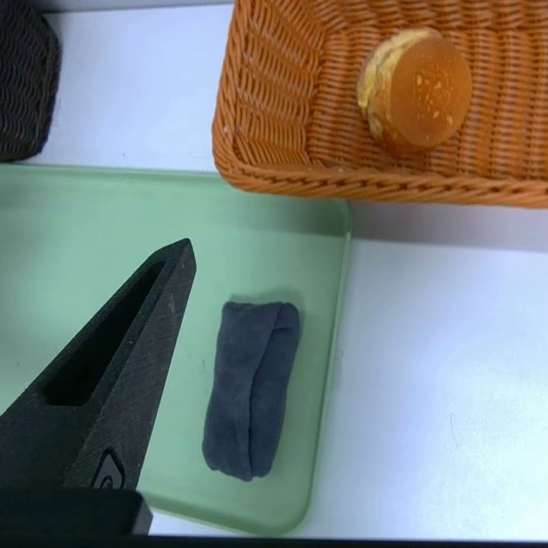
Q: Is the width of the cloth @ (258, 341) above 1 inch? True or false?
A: True
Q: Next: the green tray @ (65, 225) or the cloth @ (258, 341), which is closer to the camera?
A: That's the cloth.
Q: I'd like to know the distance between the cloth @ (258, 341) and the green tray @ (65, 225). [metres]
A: ~0.25 metres
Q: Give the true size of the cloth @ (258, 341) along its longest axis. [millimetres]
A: Estimated 116 millimetres.
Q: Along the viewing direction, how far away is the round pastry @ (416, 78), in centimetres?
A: Depth: 32 centimetres.
